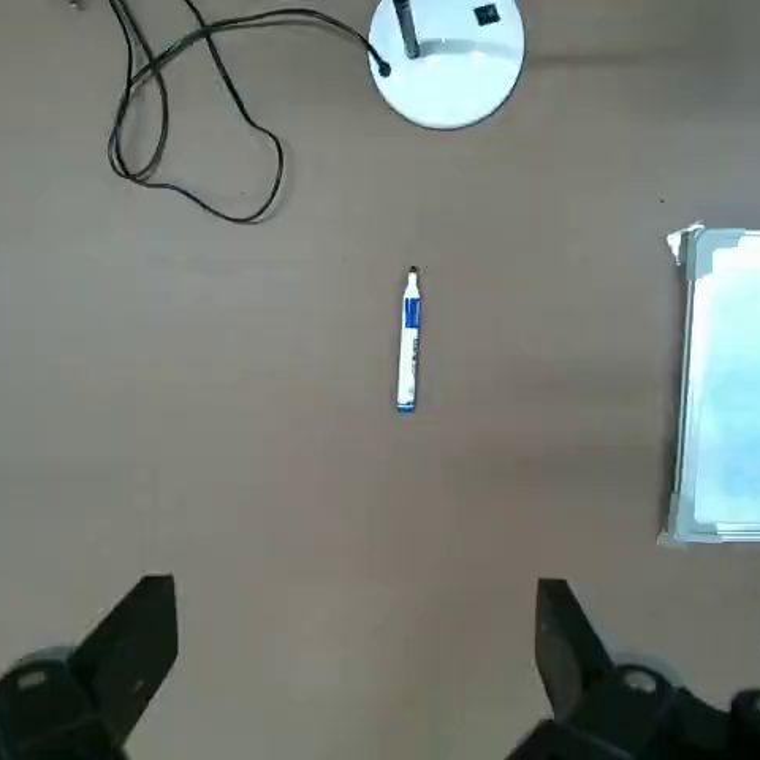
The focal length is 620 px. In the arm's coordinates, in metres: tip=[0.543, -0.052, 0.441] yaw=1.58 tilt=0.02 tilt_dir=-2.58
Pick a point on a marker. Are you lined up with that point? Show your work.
Marker: pixel (412, 296)
Going straight down, the gripper lands at: (396, 392)
Error right in the picture: about 0.015 m
Error up in the picture: about 0.091 m
Picture right, in the arm's axes = (cos(yaw), sin(yaw)) = (cos(1.58), sin(1.58)) = (-0.009, 1.000)
Picture up, in the arm's axes = (-sin(yaw), cos(yaw)) = (-1.000, -0.009)
Move = error right * picture right + error up * picture up = 0.015 * (-0.009, 1.000) + 0.091 * (-1.000, -0.009) = (-0.091, 0.014) m
New position = tip + move = (0.543, -0.052) + (-0.091, 0.014) = (0.452, -0.038) m
Length of the move = sqrt((-0.091)^2 + 0.014^2) = 0.092 m
Lined up (within 0.02 m)? 0.092 >= 0.02, so no
